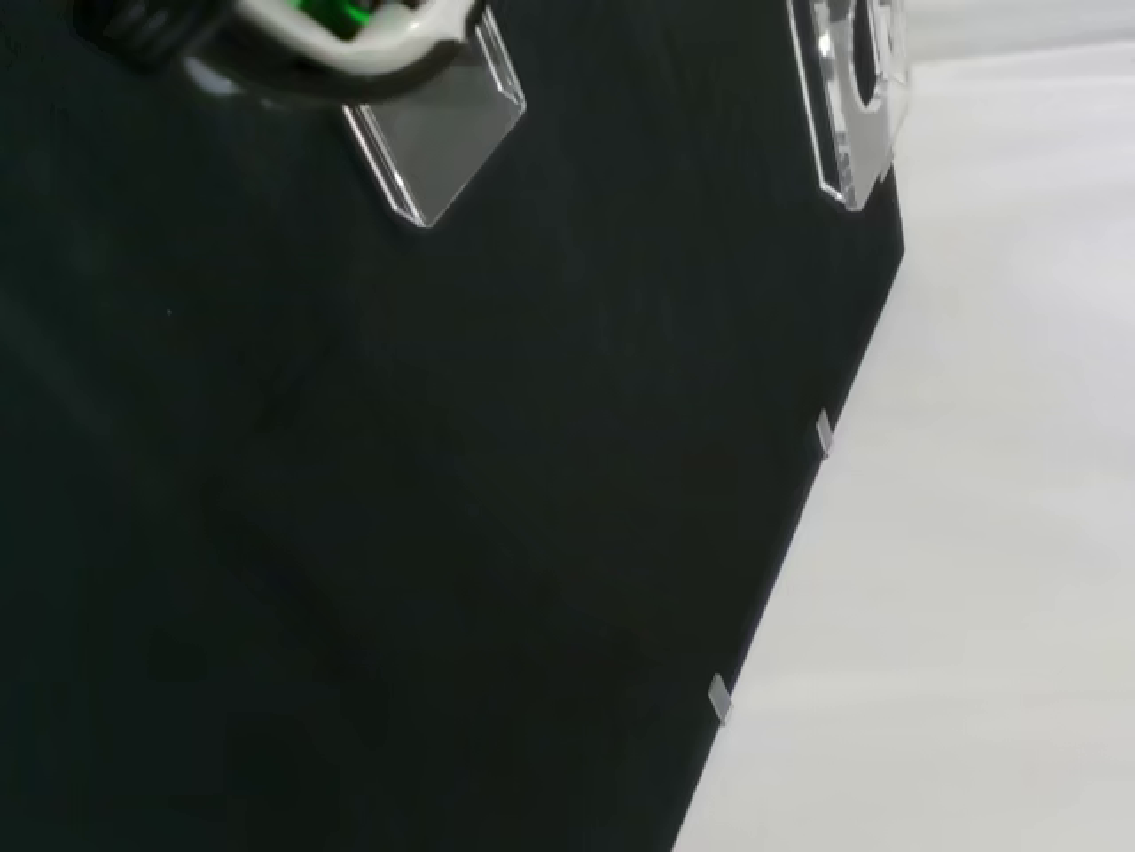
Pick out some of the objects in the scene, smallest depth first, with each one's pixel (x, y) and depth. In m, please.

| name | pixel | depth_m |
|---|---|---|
| clear acrylic holder | [853, 137] | 0.361 |
| clear acrylic holder | [422, 148] | 0.456 |

